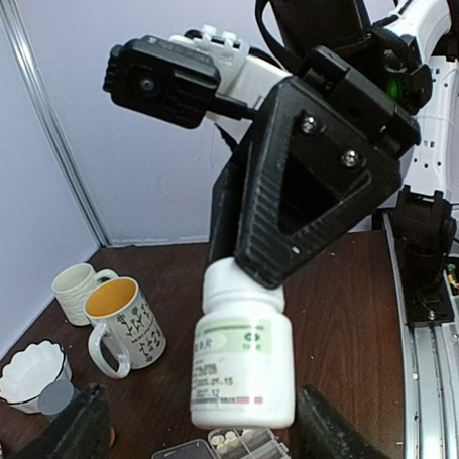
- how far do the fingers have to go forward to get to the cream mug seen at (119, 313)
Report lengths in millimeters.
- 278 millimeters in the pointing direction.
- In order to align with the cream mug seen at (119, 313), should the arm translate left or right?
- Left, judging by the image.
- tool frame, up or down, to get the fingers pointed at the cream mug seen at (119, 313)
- For pointing at the cream mug seen at (119, 313), the required vertical shift in the gripper's own frame is down.
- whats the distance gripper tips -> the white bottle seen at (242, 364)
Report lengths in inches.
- About 0.9 inches from the white bottle seen at (242, 364).
